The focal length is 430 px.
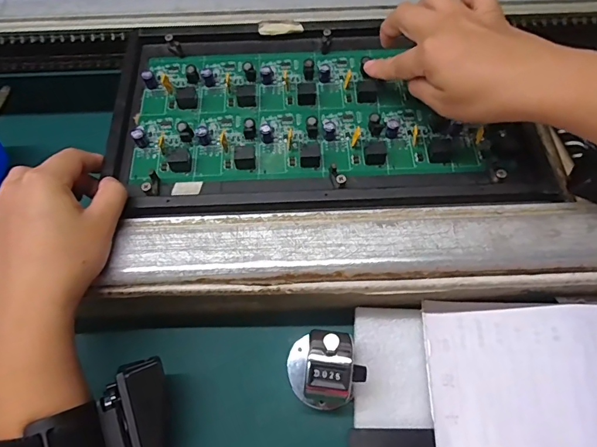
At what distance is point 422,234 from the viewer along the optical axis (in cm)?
28.8

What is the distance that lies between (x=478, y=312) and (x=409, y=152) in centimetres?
13.0

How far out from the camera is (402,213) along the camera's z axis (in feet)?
0.985

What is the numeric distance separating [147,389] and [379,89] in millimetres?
289

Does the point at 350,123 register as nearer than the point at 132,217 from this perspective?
No

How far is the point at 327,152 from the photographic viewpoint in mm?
336

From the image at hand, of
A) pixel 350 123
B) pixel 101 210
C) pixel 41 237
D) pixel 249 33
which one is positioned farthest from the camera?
pixel 249 33

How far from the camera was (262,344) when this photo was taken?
1.058 ft

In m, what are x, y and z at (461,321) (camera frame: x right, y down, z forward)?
(0.118, 0.071, 0.308)

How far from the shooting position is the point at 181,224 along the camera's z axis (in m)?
0.300

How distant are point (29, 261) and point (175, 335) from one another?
0.405ft

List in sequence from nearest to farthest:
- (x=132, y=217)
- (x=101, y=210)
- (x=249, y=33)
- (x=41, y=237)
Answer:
(x=41, y=237) → (x=101, y=210) → (x=132, y=217) → (x=249, y=33)

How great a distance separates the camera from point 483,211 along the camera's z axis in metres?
0.302

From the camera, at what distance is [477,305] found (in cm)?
31.2

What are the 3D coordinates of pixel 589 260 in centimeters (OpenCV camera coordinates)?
(19.2, 2.5, 28.2)

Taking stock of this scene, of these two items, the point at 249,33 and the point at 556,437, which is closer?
the point at 556,437

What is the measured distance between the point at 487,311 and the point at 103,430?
10.43 inches

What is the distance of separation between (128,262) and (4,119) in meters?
0.357

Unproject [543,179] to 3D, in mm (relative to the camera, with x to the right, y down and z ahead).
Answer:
(178, -32, 310)

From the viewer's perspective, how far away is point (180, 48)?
0.384 metres

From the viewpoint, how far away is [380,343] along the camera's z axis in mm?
309

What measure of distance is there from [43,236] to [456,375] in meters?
0.276

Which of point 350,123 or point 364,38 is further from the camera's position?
point 364,38
